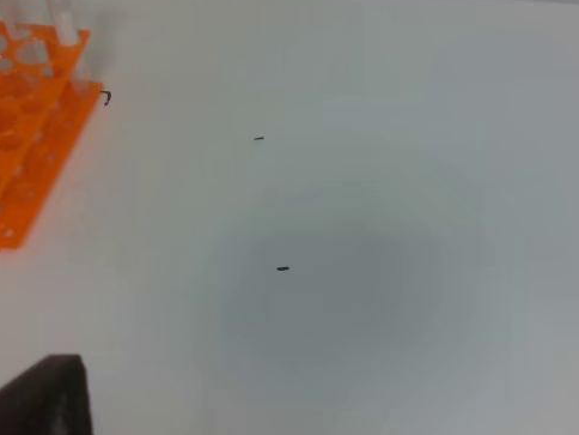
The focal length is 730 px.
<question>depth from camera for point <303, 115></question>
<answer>Seen from the camera, point <303, 115> lies at a depth of 57.1 centimeters.</answer>
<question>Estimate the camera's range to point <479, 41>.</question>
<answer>The distance from the camera to point <479, 41> is 63.7 centimeters.</answer>
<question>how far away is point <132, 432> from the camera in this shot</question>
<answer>Point <132, 432> is at a depth of 40.1 centimeters.</answer>
